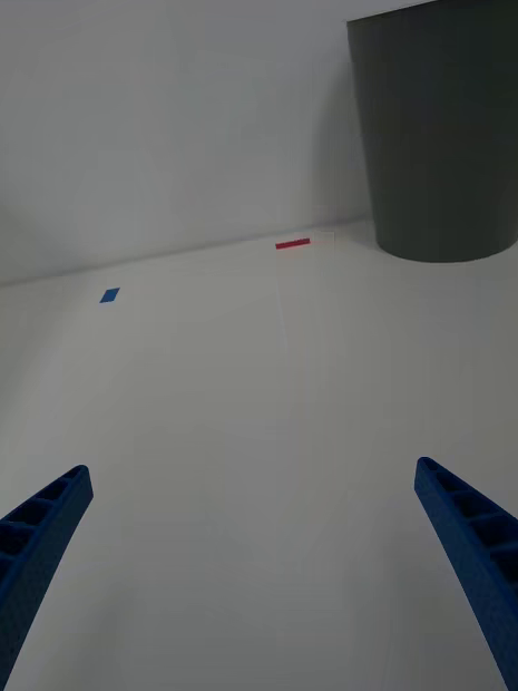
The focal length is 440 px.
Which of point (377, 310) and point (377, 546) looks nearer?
point (377, 546)

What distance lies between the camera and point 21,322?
52.6 centimetres

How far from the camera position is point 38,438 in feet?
1.121

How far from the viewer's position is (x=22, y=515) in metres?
0.129

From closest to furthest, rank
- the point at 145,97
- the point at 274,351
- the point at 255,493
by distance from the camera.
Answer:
the point at 255,493
the point at 274,351
the point at 145,97

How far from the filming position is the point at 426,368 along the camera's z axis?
330 mm

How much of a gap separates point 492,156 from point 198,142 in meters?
0.338

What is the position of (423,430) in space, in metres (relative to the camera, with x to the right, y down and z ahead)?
(0.106, 0.055, 0.280)

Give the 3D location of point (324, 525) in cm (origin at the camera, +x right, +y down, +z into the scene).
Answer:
(3.6, 9.8, 23.7)

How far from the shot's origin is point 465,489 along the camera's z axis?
5.12 inches

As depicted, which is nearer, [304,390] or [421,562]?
[421,562]

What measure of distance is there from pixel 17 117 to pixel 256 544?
1.863ft

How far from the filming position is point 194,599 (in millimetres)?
216

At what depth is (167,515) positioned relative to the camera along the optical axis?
261 millimetres

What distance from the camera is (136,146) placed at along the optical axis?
1.805 ft

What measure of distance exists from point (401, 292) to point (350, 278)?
6.4 cm

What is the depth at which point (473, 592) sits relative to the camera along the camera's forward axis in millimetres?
106

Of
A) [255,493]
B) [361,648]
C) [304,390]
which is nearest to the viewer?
[361,648]

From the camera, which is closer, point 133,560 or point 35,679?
point 35,679

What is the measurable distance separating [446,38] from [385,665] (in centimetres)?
41.8

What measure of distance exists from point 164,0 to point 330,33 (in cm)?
18.5

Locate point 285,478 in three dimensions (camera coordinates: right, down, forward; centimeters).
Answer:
(1.6, 8.2, 26.8)

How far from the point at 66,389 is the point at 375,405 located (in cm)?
27.0
